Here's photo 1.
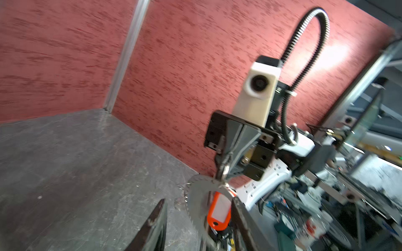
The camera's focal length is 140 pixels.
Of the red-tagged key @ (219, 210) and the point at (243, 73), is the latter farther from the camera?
Yes.
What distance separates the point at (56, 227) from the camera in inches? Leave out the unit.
12.2
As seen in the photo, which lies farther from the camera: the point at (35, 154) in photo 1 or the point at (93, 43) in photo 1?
point at (93, 43) in photo 1
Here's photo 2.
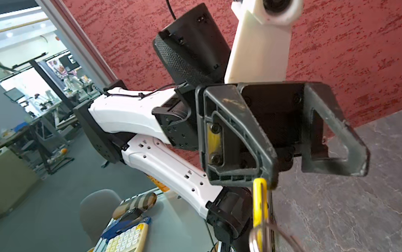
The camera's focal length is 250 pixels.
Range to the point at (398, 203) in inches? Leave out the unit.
15.4
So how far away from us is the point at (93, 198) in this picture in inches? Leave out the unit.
46.6
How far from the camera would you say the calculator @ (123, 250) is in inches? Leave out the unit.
28.2
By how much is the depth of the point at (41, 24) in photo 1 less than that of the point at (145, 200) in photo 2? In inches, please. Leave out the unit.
17.4
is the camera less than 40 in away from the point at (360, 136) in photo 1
Yes.
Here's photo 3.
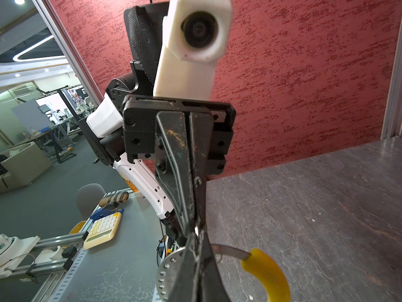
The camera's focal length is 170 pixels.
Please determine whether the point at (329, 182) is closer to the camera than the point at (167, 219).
No.
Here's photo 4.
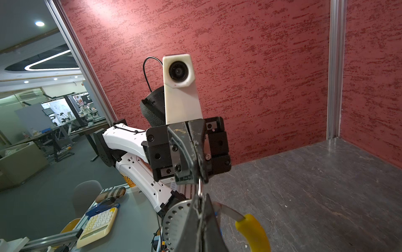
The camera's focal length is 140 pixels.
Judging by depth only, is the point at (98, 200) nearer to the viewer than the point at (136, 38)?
No.
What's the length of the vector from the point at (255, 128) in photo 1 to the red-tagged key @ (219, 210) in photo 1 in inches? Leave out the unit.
4.1
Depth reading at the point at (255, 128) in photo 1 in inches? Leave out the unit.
7.3
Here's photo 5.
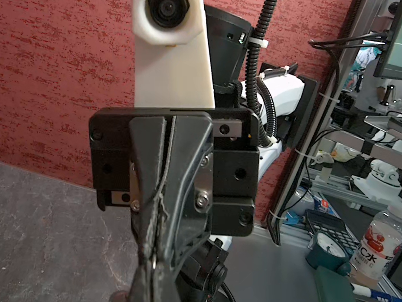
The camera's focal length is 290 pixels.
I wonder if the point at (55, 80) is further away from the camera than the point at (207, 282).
Yes.
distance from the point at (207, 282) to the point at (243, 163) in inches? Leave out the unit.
14.0
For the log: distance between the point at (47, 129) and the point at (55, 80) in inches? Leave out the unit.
5.3
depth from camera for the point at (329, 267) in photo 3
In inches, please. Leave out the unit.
15.3
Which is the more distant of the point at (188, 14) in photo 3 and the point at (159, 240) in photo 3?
point at (159, 240) in photo 3
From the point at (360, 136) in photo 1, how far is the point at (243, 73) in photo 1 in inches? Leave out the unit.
21.0
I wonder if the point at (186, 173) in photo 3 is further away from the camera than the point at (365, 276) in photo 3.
No.
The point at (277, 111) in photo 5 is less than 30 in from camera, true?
Yes.
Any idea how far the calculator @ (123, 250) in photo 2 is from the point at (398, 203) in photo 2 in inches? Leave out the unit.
26.2
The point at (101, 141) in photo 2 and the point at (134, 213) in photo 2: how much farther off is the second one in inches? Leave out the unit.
12.1
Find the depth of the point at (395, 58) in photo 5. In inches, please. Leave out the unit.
23.1
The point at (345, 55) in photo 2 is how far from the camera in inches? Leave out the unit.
23.2
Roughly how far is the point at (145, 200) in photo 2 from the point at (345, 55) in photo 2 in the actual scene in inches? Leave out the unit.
28.0
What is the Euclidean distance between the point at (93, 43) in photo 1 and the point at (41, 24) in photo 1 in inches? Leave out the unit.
6.9
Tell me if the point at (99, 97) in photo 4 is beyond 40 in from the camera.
No.
